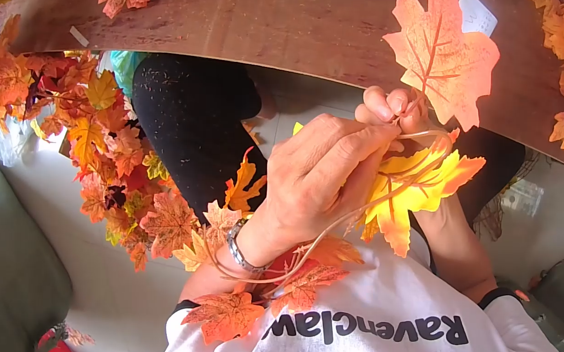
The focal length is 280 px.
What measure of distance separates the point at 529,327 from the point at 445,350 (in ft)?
0.34

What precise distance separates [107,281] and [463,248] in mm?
1279

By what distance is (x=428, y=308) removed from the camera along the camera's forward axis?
8.20 inches

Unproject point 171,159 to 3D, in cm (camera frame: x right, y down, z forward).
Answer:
(-14.4, -2.1, 34.4)

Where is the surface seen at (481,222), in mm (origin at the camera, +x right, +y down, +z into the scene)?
(730, 175, 846)

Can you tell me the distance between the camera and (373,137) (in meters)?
0.17

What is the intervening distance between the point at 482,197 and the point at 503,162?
0.244 feet

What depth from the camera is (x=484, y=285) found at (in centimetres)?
29.2

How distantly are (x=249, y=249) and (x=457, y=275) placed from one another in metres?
0.26

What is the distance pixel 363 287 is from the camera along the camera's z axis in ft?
0.78

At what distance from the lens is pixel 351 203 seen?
0.633 feet

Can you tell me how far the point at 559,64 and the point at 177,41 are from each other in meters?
0.60

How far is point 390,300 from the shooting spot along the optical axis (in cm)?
22.6

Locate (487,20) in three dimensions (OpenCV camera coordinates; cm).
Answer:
(27.6, -22.8, 27.4)

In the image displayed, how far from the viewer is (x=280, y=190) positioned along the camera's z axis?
0.18 m

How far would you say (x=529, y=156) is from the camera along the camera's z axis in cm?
74.1

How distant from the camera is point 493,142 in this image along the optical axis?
0.36 metres
